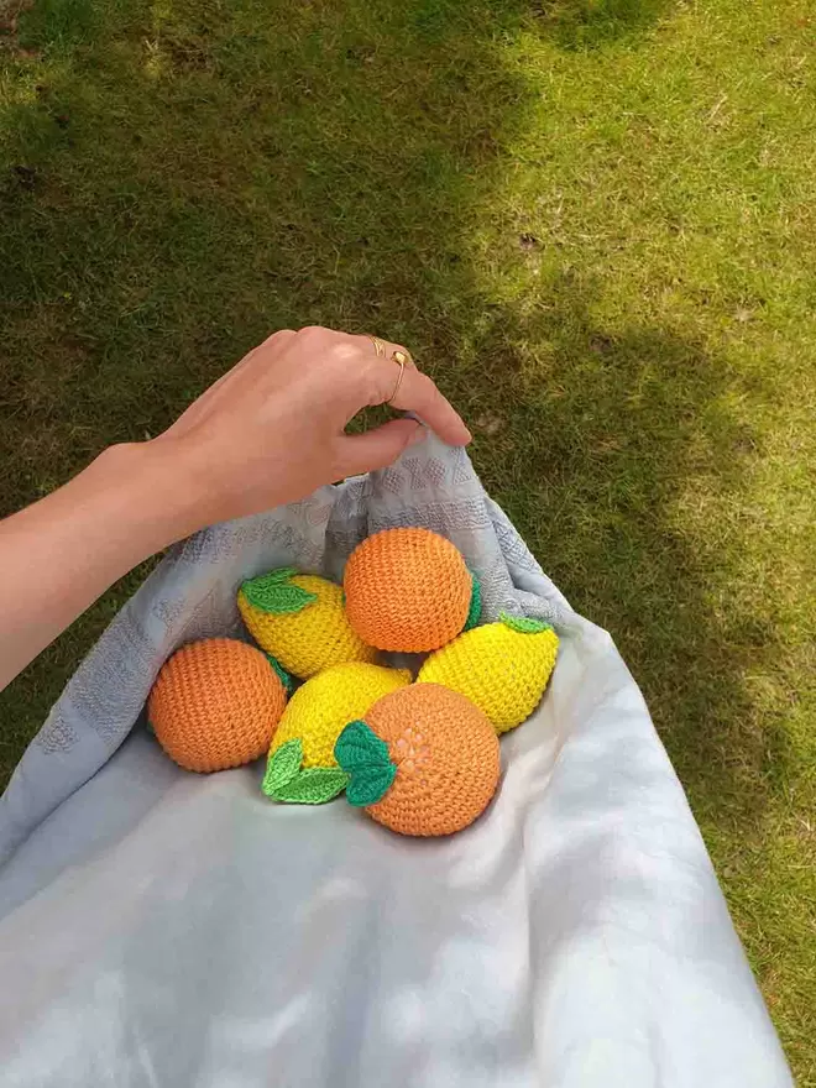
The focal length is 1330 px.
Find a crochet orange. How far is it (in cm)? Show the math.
Pixel: (420, 760)
Opposite edges: (335, 756), (498, 764)
Span in pixels = √((498 - 335)² + (764 - 756)²) = 163 px
True span ≈ 8.0 cm
Distance from the camera = focal length × true span / span in pixels = 1330 × 8.0 / 163 = 65.3 cm
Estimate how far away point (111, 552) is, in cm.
56.8
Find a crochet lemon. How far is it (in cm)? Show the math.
Pixel: (322, 730)
Opposite edges: (275, 799), (369, 664)
Span in pixels = √((369 - 275)² + (799 - 664)²) = 165 px
True span ≈ 8.3 cm
Distance from the camera = focal length × true span / span in pixels = 1330 × 8.3 / 165 = 66.9 cm
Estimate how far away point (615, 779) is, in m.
0.60
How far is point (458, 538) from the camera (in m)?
0.72
